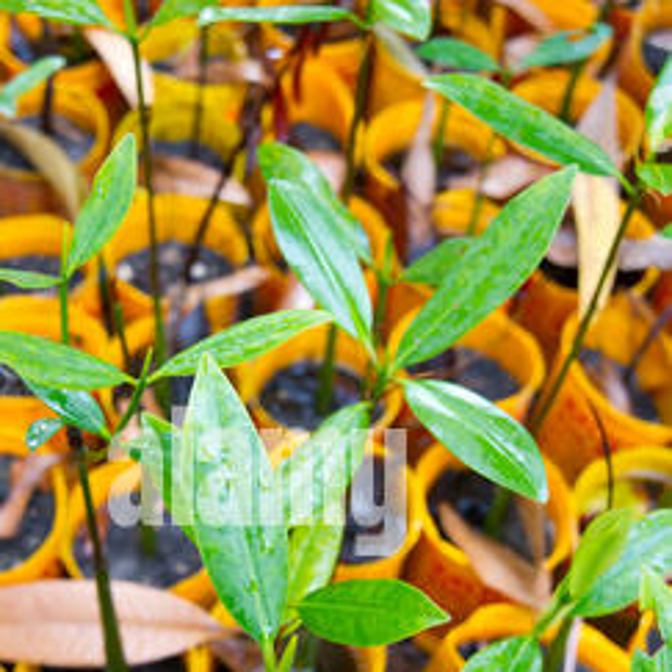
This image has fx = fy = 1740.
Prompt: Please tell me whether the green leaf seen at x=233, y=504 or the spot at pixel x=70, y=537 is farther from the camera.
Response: The spot at pixel x=70, y=537 is deeper.

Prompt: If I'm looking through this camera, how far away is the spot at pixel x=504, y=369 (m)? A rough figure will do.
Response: Looks like 1.25 m.

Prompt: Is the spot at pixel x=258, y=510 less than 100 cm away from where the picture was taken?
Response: Yep

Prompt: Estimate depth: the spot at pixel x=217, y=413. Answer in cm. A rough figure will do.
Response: 67 cm, roughly.

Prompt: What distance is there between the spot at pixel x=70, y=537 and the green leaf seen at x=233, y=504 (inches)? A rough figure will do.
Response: Estimated: 17 in.

